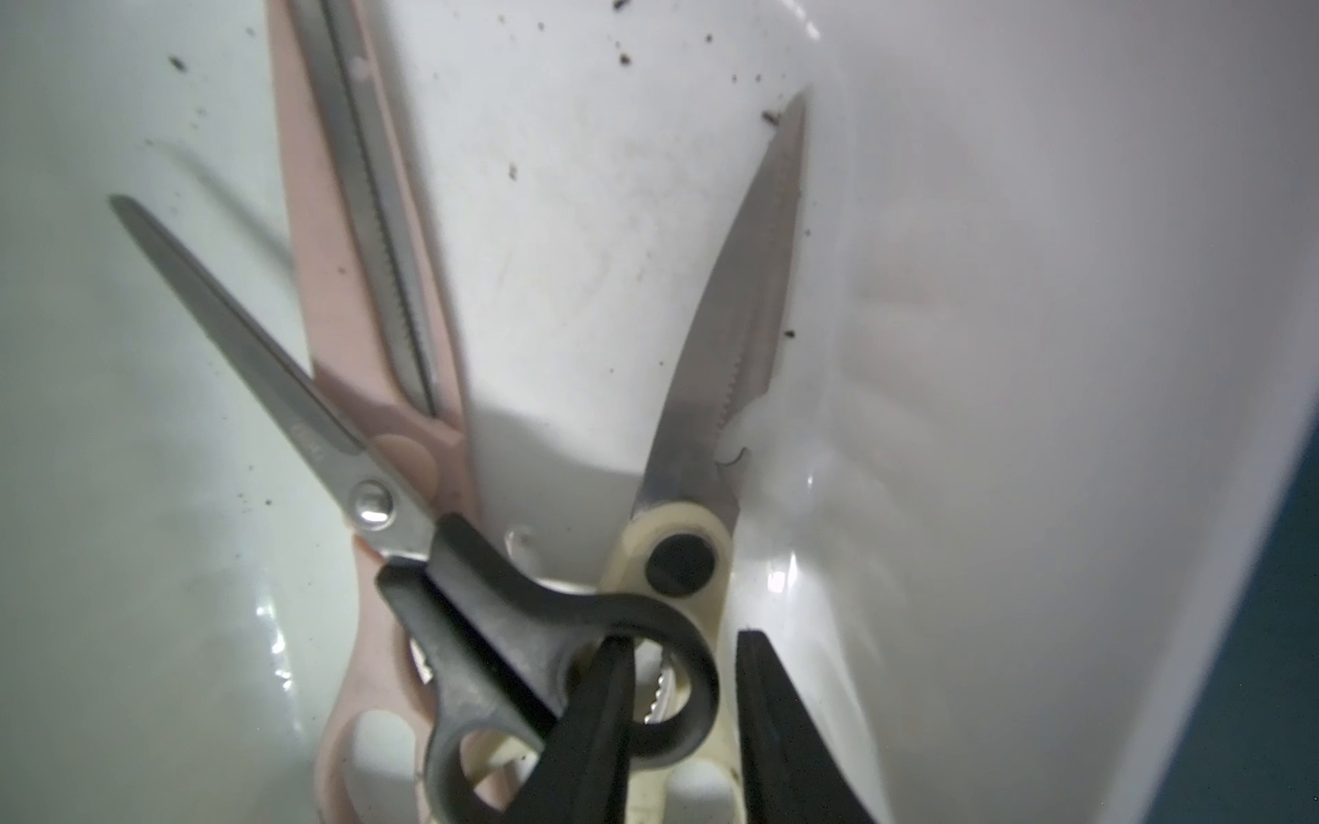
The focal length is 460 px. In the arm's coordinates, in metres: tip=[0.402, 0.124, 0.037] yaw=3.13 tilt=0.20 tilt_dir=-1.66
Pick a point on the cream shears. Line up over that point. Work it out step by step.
Cream shears: at (736, 342)
Spot straight below the gripper: (690, 671)
Error right in the image ≈ 0.009 m
Error up in the image ≈ 0.062 m
Image right, in the arm's axes = (cos(yaw), sin(yaw)) = (cos(3.13), sin(3.13)) = (-1.000, 0.012)
Image up, in the arm's axes = (-sin(yaw), cos(yaw)) = (-0.012, -1.000)
Move = error right × image right + error up × image up = 0.009 × (-1.000, 0.012) + 0.062 × (-0.012, -1.000) = (-0.010, -0.062) m
Target = tip + move = (0.402, 0.124) + (-0.010, -0.062) = (0.392, 0.062) m
Distance to move = √((-0.010)² + (-0.062)²) = 0.063 m
Lined up already (within 0.02 m)? 0.063 ≥ 0.02, so no
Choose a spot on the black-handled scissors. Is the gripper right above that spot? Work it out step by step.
Black-handled scissors: at (500, 613)
Spot straight below the gripper: (690, 671)
Error right in the image ≈ -0.035 m
Error up in the image ≈ 0.018 m
Image right, in the arm's axes = (cos(yaw), sin(yaw)) = (cos(3.13), sin(3.13)) = (-1.000, 0.012)
Image up, in the arm's axes = (-sin(yaw), cos(yaw)) = (-0.012, -1.000)
Move = error right × image right + error up × image up = -0.035 × (-1.000, 0.012) + 0.018 × (-0.012, -1.000) = (0.035, -0.018) m
Target = tip + move = (0.402, 0.124) + (0.035, -0.018) = (0.437, 0.106) m
Distance to move = √(0.035² + (-0.018)²) = 0.039 m
Lined up (within 0.02 m)? 0.039 ≥ 0.02, so no
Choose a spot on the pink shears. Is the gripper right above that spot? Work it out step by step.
Pink shears: at (371, 299)
Spot straight below the gripper: (690, 671)
Error right in the image ≈ -0.063 m
Error up in the image ≈ 0.069 m
Image right, in the arm's axes = (cos(yaw), sin(yaw)) = (cos(3.13), sin(3.13)) = (-1.000, 0.012)
Image up, in the arm's axes = (-sin(yaw), cos(yaw)) = (-0.012, -1.000)
Move = error right × image right + error up × image up = -0.063 × (-1.000, 0.012) + 0.069 × (-0.012, -1.000) = (0.062, -0.070) m
Target = tip + move = (0.402, 0.124) + (0.062, -0.070) = (0.464, 0.054) m
Distance to move = √(0.062² + (-0.070)²) = 0.094 m
Lined up (within 0.02 m)? 0.094 ≥ 0.02, so no
